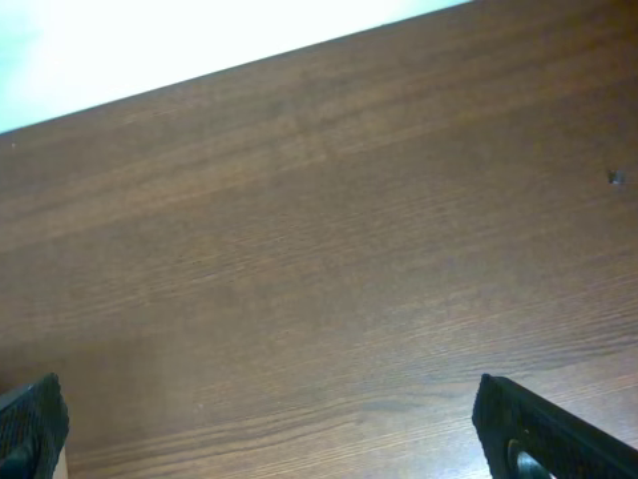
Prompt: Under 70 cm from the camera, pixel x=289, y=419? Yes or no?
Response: yes

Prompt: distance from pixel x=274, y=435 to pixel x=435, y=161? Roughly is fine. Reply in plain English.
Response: From pixel x=274, y=435 to pixel x=435, y=161 it is 34 cm.

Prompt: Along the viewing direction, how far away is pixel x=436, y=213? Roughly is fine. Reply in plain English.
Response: The z-distance from the camera to pixel x=436, y=213 is 48 cm.

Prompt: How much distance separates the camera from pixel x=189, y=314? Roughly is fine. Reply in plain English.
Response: Judging by eye, pixel x=189, y=314 is 45 cm from the camera.

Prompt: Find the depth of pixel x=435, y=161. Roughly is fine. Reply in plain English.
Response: The estimated depth of pixel x=435, y=161 from the camera is 50 cm.

